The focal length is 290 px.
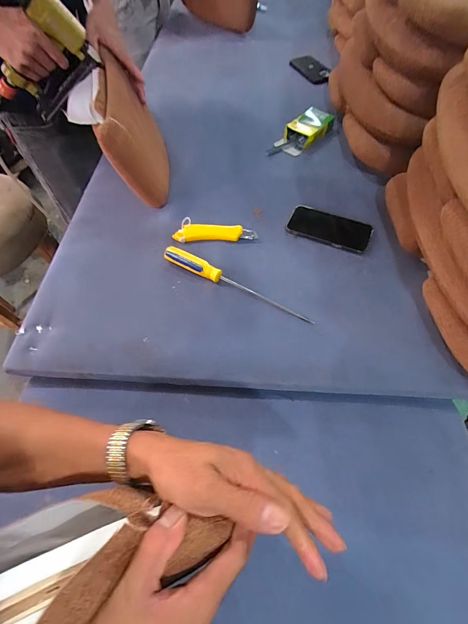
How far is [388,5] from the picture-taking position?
21.39 inches

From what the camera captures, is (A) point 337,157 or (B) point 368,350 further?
(A) point 337,157

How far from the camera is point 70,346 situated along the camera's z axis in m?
0.495

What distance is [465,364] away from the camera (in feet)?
1.345

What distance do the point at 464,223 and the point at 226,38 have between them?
3.595 ft

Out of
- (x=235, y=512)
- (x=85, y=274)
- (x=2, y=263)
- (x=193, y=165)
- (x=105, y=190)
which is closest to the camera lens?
(x=235, y=512)

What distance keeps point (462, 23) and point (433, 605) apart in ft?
2.589

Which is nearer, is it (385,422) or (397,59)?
(385,422)

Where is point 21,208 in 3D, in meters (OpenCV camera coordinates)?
(-0.687, -0.334, 0.945)

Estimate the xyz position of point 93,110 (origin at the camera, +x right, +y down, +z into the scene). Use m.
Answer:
(-0.250, -0.358, 0.518)

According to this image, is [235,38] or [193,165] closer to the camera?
[193,165]

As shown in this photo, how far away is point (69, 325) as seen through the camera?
0.519 m

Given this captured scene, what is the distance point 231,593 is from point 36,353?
1.479ft

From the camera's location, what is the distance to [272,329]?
47.5 centimetres

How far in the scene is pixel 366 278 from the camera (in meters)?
0.538

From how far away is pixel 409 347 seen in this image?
19.32 inches

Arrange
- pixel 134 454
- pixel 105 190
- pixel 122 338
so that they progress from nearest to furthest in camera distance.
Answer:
pixel 134 454, pixel 122 338, pixel 105 190

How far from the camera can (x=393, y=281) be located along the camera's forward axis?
1.780ft

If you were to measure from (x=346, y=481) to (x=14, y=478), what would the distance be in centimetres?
40.6

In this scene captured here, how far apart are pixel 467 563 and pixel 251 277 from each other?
19.43 inches

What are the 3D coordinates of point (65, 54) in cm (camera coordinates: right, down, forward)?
(-31.9, -48.8, 55.2)

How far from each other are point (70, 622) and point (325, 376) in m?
0.387

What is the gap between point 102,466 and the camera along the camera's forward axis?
0.858ft
